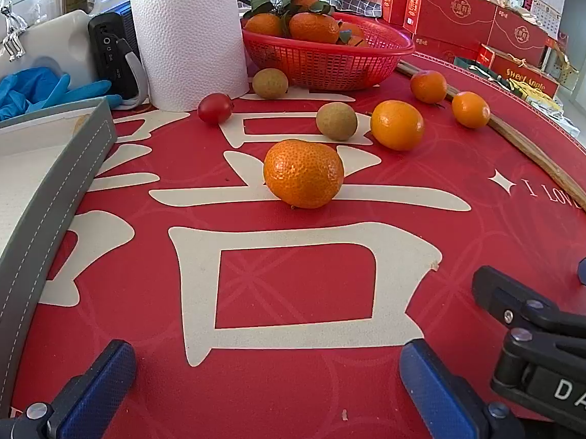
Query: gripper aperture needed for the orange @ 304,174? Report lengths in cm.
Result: 3.7 cm
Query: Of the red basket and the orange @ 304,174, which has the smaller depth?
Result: the orange
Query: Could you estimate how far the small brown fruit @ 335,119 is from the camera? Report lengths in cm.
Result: 17.9 cm
